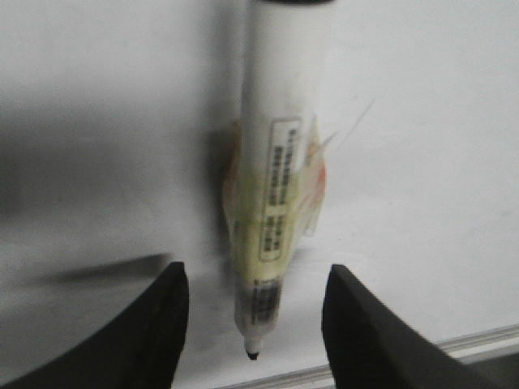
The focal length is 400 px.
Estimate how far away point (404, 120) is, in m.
0.113
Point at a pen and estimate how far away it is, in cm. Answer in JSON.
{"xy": [274, 181], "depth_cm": 9.2}
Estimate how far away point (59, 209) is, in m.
0.109
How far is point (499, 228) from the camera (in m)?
0.150
